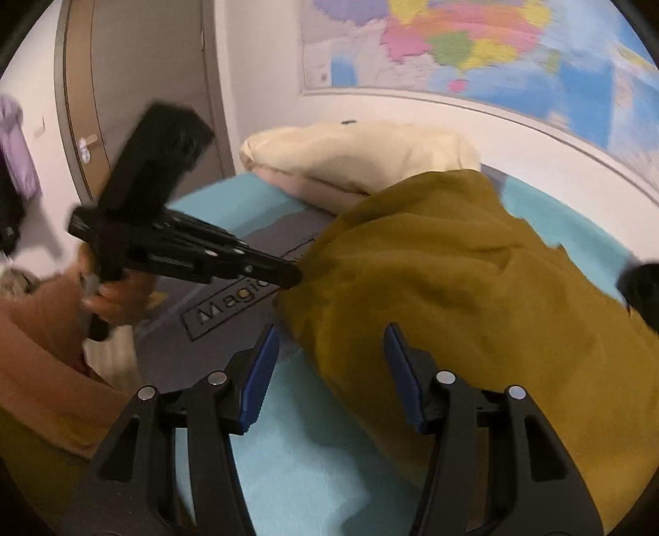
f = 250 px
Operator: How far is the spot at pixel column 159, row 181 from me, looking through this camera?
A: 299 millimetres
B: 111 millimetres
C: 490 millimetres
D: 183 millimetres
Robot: B: 111 millimetres
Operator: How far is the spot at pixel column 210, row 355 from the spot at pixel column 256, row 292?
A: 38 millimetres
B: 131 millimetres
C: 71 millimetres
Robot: C: 71 millimetres
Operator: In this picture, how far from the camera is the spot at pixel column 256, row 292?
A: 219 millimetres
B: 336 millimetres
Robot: A: 219 millimetres
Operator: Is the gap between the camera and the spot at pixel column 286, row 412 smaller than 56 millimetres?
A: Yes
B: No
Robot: B: No
